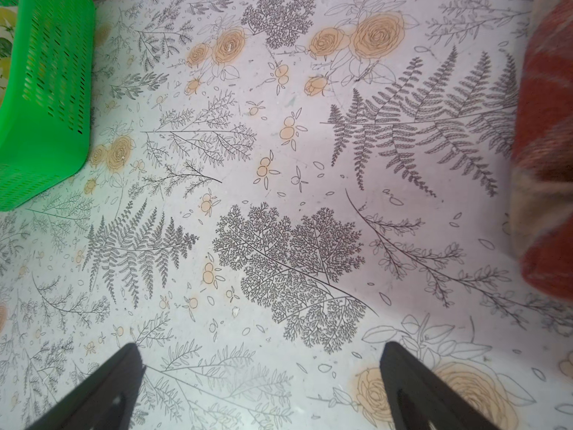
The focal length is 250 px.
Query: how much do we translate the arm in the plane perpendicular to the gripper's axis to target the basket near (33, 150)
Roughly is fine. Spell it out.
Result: left by two hundred thirty-nine millimetres, up by twenty-seven millimetres
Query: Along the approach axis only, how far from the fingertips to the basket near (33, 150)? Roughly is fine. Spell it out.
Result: two hundred six millimetres
